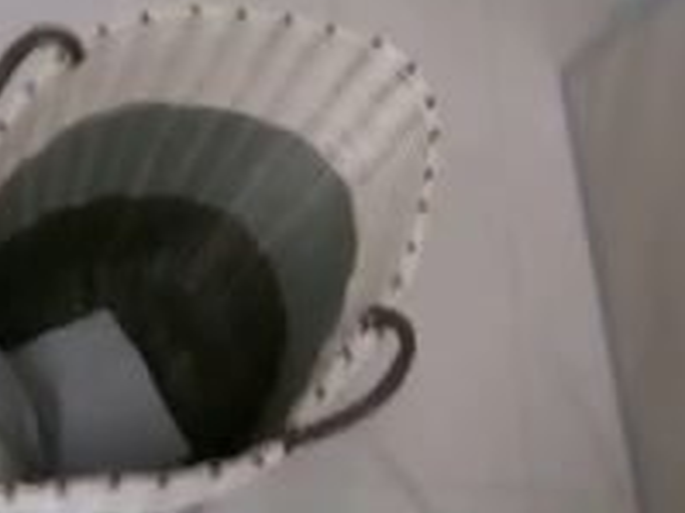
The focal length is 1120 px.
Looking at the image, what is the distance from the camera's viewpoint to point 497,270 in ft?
4.745

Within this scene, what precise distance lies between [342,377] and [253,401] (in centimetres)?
35.3

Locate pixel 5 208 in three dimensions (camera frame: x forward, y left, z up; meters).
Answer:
(0.940, 0.291, 0.041)

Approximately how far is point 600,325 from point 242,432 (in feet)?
1.862

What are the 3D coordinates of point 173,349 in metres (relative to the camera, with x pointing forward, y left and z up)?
(1.221, 0.188, -0.104)

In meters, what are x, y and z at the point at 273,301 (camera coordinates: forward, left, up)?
(1.158, 0.074, -0.047)

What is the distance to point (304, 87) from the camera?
99.2cm

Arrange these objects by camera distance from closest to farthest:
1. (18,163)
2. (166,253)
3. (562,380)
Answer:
(18,163), (166,253), (562,380)

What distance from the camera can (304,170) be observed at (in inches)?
42.29

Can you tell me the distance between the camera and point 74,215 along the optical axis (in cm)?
109.6

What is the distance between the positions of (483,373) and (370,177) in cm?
44.5

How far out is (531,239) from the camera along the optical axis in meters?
1.487

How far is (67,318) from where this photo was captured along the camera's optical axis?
118.5 centimetres

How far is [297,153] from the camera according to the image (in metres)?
1.065

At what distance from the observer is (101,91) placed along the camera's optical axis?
0.916 meters

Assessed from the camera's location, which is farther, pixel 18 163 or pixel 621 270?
pixel 621 270

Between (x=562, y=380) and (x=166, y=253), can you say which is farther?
(x=562, y=380)

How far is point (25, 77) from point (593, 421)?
87.0cm

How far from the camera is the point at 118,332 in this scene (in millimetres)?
1202

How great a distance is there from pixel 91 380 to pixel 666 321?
0.699 m

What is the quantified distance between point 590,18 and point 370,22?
1.174 ft

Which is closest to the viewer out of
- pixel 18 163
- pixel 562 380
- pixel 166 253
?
pixel 18 163
